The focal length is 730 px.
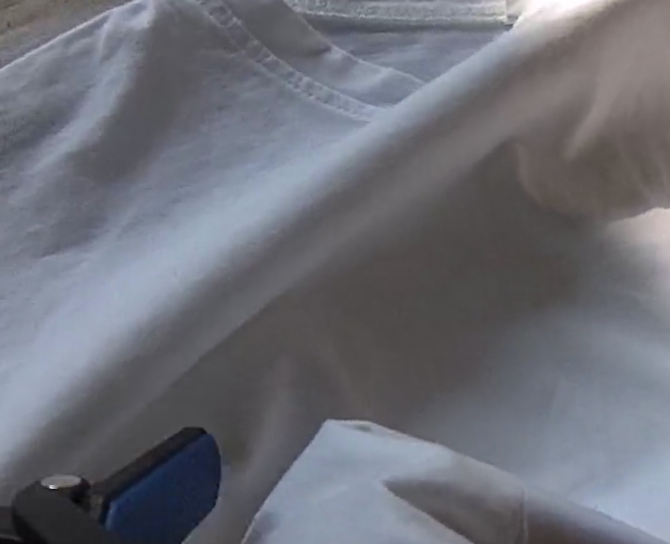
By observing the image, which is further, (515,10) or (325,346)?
(515,10)

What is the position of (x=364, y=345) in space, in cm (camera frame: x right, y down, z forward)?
(0.8, 2.0, 19.9)

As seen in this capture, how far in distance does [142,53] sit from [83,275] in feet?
0.240

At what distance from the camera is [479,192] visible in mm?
217

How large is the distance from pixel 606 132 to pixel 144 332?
162 millimetres

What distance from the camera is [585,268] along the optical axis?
21.0 centimetres

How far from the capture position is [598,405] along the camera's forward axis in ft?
0.645

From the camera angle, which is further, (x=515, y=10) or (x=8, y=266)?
(x=515, y=10)

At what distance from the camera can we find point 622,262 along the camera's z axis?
8.28 inches

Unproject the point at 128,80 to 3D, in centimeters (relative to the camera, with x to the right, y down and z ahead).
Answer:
(-6.6, -5.9, 21.6)

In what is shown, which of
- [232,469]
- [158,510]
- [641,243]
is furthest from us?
[641,243]

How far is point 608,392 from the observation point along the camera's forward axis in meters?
0.198

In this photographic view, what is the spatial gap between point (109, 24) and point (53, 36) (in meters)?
0.020

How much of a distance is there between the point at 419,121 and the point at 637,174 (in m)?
0.090

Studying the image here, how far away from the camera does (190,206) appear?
8.17 inches

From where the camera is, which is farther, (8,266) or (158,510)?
(8,266)

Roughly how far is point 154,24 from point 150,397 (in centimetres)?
11.7

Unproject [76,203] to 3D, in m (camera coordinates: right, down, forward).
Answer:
(-0.076, -0.020, 0.205)

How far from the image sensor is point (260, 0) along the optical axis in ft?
0.743

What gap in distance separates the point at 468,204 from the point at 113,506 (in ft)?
0.475

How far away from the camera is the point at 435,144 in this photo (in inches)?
7.57

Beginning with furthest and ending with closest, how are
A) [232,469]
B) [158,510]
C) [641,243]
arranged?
[641,243] → [232,469] → [158,510]

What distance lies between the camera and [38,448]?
175mm
